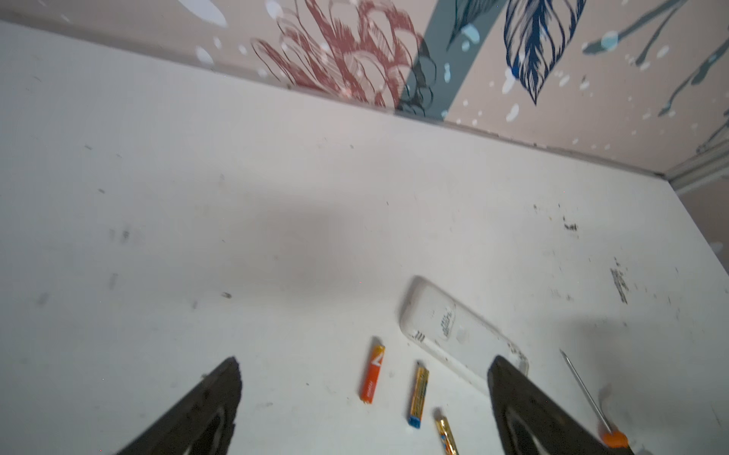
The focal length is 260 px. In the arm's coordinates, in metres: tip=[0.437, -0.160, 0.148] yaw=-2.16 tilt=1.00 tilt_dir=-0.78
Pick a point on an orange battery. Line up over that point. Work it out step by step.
Orange battery: at (378, 351)
Spot straight below the gripper: (312, 371)
Offset right in the picture ≈ 0.056 m
Offset up in the picture ≈ 0.015 m
Picture right, in the arm's axes = (cos(yaw), sin(yaw)) = (cos(-2.16), sin(-2.16)) = (-0.556, -0.831)
Picture up, in the arm's axes = (-sin(yaw), cos(yaw)) = (0.831, -0.556)
Move = offset right × picture right + offset up × picture up = 0.056 × (-0.556, -0.831) + 0.015 × (0.831, -0.556) = (-0.019, -0.055) m
Target = tip + move = (0.437, -0.160) + (-0.019, -0.055) = (0.418, -0.215) m
Distance to move = √((-0.019)² + (-0.055)²) = 0.058 m
Lined up before the move (within 0.02 m)? 0.058 ≥ 0.02, so no
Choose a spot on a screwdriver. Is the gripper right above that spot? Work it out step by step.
Screwdriver: at (613, 438)
Spot straight below the gripper: (312, 371)
Offset right in the picture ≈ 0.304 m
Offset up in the picture ≈ -0.057 m
Picture right, in the arm's axes = (cos(yaw), sin(yaw)) = (cos(-2.16), sin(-2.16)) = (-0.556, -0.831)
Picture up, in the arm's axes = (-sin(yaw), cos(yaw)) = (0.831, -0.556)
Move = offset right × picture right + offset up × picture up = 0.304 × (-0.556, -0.831) + (-0.057) × (0.831, -0.556) = (-0.216, -0.221) m
Target = tip + move = (0.437, -0.160) + (-0.216, -0.221) = (0.221, -0.381) m
Distance to move = √((-0.216)² + (-0.221)²) = 0.309 m
Lined up (within 0.02 m)? 0.309 ≥ 0.02, so no
